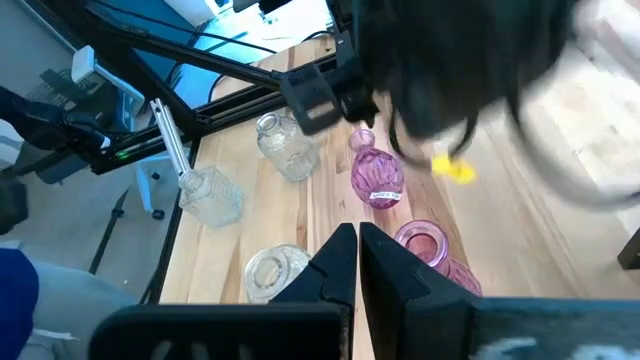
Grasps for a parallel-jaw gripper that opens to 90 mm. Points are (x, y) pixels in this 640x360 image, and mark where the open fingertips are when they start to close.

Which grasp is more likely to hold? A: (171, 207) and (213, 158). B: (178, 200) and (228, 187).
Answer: B

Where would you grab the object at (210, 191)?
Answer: [[179, 215], [223, 165]]

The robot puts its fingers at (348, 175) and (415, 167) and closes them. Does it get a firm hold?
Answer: Yes

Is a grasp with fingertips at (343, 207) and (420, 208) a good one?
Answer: No

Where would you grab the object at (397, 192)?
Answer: [[348, 197], [411, 168]]

